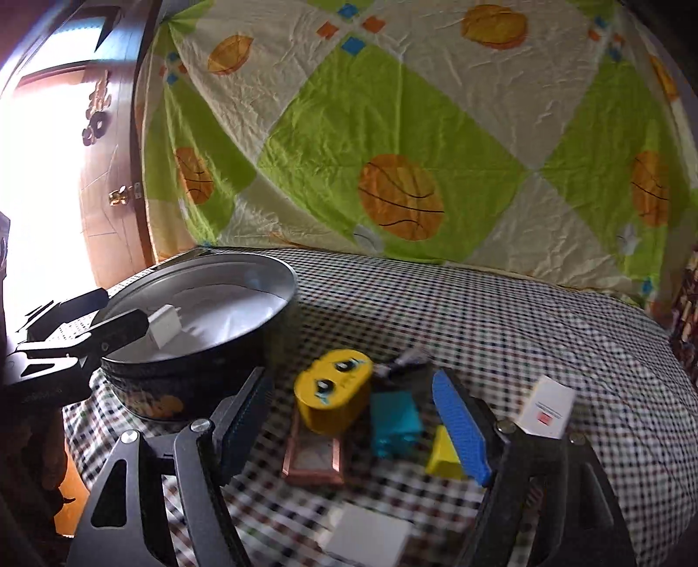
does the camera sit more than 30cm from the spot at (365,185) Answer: yes
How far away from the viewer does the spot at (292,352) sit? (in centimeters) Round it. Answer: 26cm
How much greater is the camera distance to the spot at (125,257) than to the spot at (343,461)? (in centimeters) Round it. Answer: 58cm
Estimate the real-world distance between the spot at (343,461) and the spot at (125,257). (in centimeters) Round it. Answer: 105cm
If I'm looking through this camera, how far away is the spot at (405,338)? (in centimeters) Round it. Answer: 30cm
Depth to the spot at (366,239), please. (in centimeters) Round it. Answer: 52cm
